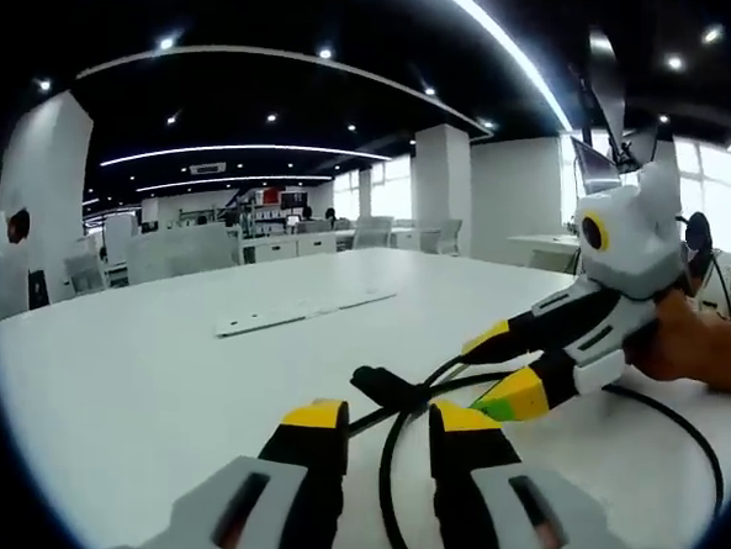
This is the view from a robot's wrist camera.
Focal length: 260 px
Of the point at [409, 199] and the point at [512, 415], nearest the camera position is the point at [512, 415].
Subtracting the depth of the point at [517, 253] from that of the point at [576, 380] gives -15 feet.
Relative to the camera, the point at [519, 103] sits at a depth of 10 feet.
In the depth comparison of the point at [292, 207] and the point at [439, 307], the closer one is the point at [439, 307].
